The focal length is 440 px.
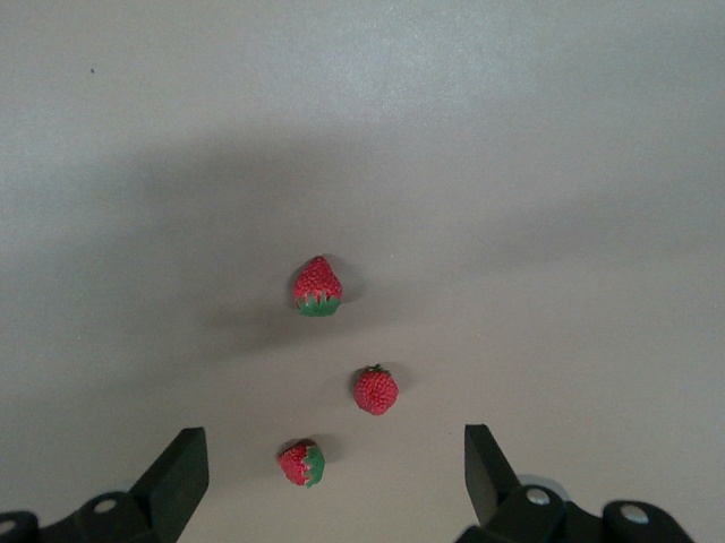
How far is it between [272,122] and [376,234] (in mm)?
98

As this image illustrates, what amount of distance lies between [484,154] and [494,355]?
15.6 cm

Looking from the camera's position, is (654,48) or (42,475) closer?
(654,48)

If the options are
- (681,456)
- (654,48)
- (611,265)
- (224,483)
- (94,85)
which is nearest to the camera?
(94,85)

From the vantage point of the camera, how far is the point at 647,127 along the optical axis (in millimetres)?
288

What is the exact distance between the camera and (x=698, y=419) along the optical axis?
384 millimetres

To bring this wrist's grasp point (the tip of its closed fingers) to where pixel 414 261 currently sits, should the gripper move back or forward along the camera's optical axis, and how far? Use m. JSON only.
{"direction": "forward", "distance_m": 0.145}

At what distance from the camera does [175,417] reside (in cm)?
33.8

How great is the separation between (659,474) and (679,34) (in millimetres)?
370

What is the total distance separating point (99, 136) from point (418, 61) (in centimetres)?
19.6

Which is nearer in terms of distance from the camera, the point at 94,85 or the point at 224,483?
the point at 94,85

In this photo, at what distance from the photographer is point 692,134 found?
292mm

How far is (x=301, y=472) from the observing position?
339 mm

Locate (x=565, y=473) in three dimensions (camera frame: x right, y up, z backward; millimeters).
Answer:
(182, -182, -394)

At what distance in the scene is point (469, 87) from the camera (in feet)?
0.88

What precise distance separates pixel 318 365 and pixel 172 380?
0.359ft

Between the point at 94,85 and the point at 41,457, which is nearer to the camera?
the point at 94,85

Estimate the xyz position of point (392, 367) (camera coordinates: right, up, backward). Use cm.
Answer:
(2.1, -7.3, -33.9)

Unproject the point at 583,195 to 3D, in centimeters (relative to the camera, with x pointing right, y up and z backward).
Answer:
(15.1, 5.4, -30.1)

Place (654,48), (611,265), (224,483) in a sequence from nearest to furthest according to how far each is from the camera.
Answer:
(654,48) → (611,265) → (224,483)

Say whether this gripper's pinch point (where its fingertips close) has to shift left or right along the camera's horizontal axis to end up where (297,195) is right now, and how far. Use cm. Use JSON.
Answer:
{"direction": "left", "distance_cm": 3.3}

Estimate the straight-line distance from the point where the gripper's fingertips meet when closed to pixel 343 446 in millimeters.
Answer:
217

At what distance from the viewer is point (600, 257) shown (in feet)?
1.05

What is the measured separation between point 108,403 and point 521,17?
0.39m

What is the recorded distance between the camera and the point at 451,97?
27.0 centimetres

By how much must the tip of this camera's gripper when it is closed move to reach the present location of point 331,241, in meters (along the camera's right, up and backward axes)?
(-0.012, 0.081, -0.134)

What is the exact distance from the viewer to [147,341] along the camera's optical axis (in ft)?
1.02
